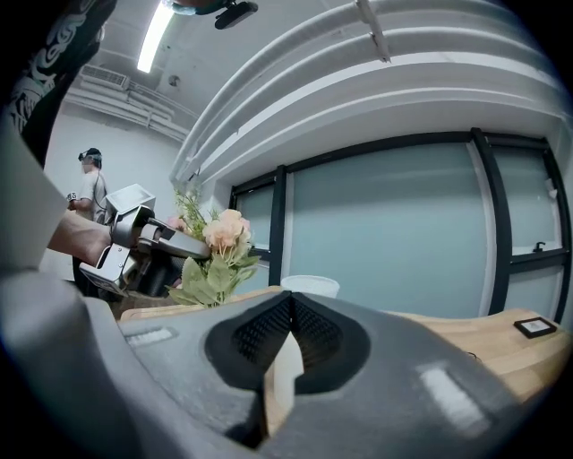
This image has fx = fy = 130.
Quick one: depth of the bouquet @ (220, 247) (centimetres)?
About 18.9 centimetres
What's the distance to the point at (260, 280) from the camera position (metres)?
About 1.354 metres
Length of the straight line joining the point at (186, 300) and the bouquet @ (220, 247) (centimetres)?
About 8.6 centimetres
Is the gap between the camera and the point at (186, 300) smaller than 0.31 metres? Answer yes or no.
Yes
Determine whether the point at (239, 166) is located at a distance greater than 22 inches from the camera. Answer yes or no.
Yes
